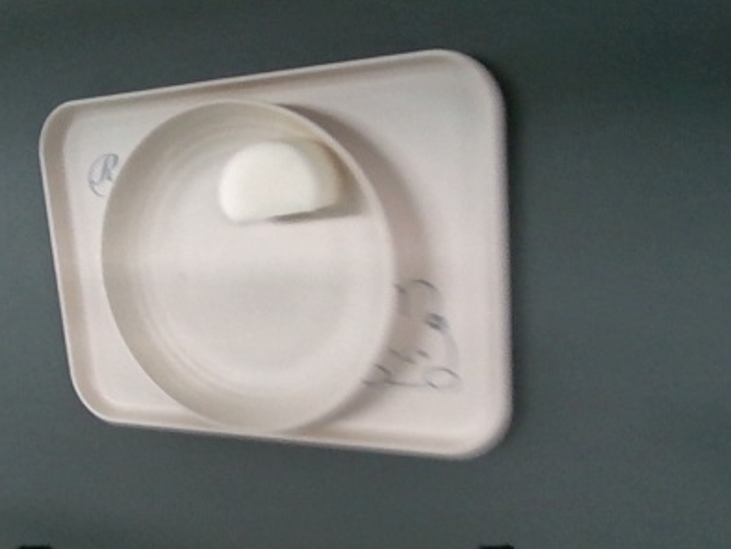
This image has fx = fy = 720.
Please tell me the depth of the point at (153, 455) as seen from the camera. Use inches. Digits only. 19.3
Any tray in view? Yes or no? Yes
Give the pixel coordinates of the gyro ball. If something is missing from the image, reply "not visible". not visible
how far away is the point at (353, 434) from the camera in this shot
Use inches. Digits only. 17.1
